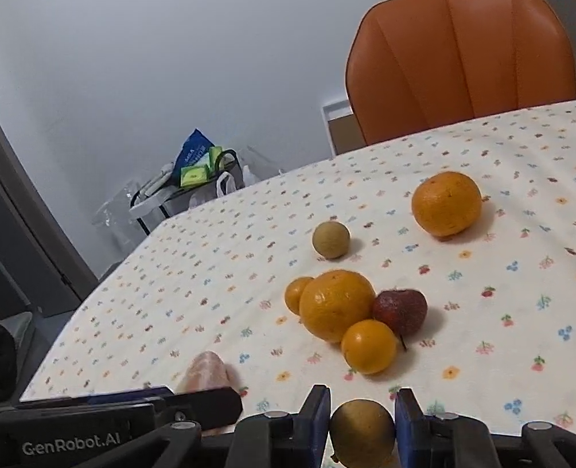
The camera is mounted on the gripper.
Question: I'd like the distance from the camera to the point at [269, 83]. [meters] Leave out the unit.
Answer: 1.914

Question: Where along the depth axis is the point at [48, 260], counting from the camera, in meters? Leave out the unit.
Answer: 2.752

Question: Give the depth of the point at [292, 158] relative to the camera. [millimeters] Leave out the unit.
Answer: 2077

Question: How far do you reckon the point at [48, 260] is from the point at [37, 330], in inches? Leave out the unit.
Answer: 57.0

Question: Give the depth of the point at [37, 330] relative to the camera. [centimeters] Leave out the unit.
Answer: 150.7

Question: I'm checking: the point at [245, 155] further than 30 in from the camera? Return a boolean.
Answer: True

